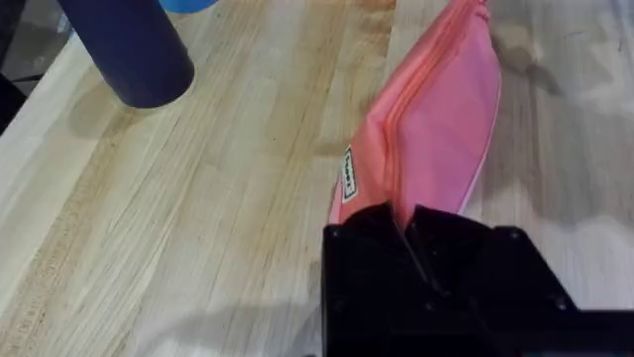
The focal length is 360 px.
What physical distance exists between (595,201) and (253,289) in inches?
10.55

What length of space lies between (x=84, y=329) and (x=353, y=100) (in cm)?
26.9

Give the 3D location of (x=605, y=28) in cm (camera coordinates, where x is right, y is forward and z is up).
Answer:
(29.0, 35.9, 15.3)

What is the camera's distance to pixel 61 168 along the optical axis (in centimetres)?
29.9

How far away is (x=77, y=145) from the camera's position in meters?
0.308

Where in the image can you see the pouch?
[348, 175]

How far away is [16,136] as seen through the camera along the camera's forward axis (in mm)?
313

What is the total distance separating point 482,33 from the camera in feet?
0.798

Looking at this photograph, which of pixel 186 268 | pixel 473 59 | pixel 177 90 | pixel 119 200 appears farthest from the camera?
pixel 177 90

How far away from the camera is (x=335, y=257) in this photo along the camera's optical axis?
12.3 centimetres

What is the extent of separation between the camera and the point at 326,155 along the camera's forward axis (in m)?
0.300

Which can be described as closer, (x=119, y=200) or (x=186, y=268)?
(x=186, y=268)

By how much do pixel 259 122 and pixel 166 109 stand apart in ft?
0.279

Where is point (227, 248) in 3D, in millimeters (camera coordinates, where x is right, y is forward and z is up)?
(-64, 266, -49)

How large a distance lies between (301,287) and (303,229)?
4.2 cm

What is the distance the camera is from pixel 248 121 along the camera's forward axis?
0.316m

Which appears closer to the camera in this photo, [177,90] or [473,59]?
[473,59]

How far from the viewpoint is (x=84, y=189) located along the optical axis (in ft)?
0.950
